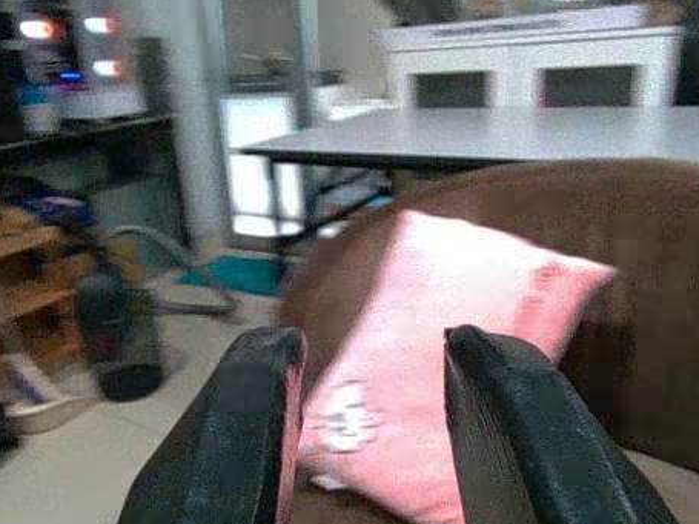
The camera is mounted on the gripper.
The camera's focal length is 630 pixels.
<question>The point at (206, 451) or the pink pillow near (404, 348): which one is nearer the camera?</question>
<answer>point at (206, 451)</answer>
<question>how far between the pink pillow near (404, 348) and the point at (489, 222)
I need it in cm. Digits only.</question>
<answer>29</answer>
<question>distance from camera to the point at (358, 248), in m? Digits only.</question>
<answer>0.89</answer>
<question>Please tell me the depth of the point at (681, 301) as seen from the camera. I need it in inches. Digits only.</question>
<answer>32</answer>
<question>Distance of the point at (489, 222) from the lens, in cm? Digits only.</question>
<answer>92</answer>
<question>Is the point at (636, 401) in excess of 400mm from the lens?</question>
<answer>yes</answer>
